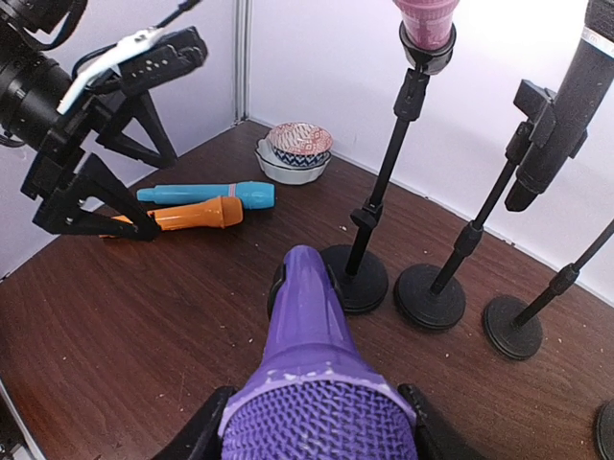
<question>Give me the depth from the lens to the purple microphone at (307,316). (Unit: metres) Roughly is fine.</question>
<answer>around 0.09 m</answer>
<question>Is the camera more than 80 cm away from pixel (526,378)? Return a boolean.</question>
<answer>false</answer>
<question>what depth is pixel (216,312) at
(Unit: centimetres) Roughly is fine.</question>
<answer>around 39 cm</answer>
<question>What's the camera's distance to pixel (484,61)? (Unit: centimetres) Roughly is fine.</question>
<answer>around 43 cm</answer>
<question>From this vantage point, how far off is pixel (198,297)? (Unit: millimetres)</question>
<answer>around 401 mm</answer>
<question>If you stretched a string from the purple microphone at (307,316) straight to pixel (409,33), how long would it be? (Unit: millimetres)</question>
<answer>around 200 mm</answer>
